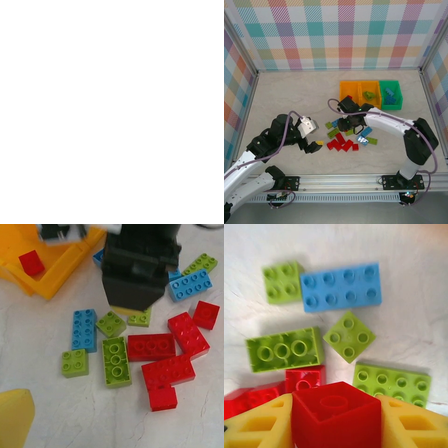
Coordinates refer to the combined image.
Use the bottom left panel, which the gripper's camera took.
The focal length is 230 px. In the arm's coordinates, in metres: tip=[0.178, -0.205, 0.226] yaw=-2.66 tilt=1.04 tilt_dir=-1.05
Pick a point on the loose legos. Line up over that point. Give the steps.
Loose legos: at (150, 347)
Going straight down, the gripper lands at: (159, 443)
Offset right in the picture ≈ -0.008 m
Offset up in the picture ≈ 0.115 m
Picture right, in the arm's axes = (cos(yaw), sin(yaw)) = (cos(-2.66), sin(-2.66)) = (-0.886, -0.463)
Picture up, in the arm's axes = (-sin(yaw), cos(yaw)) = (0.463, -0.886)
Move = offset right × picture right + offset up × picture up = -0.008 × (-0.886, -0.463) + 0.115 × (0.463, -0.886) = (0.060, -0.098) m
Target = tip + move = (0.178, -0.205) + (0.060, -0.098) = (0.238, -0.303) m
Distance to move = √(0.060² + (-0.098)²) = 0.115 m
Lined up before moving (within 0.02 m)? 0.115 ≥ 0.02, so no
